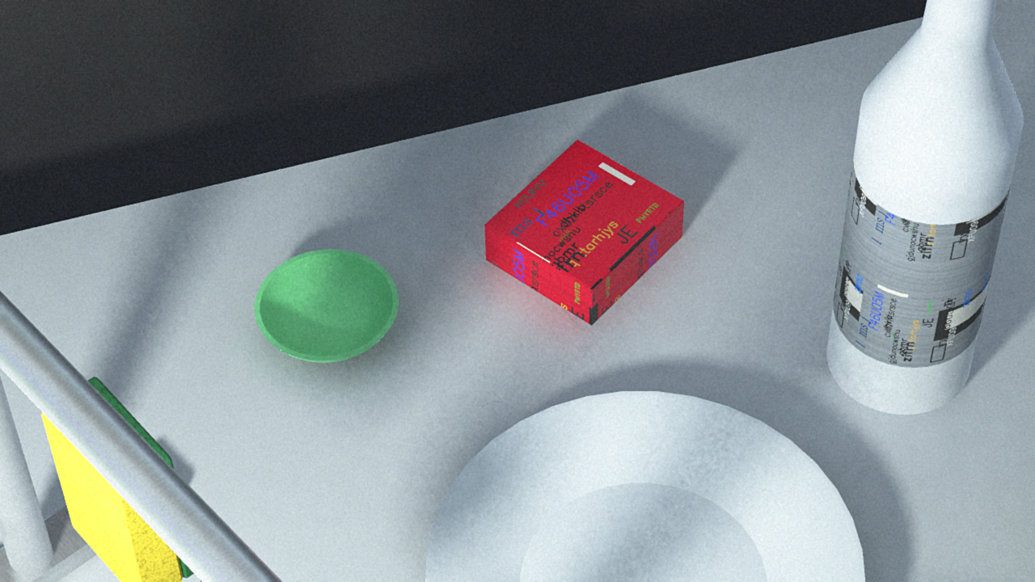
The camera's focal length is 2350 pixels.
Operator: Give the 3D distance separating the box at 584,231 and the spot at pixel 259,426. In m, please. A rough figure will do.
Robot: about 0.20m
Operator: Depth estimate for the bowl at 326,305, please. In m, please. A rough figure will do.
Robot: about 1.27m
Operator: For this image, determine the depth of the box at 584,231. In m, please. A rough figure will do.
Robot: about 1.26m
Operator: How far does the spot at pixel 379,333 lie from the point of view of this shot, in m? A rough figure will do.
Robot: about 1.24m
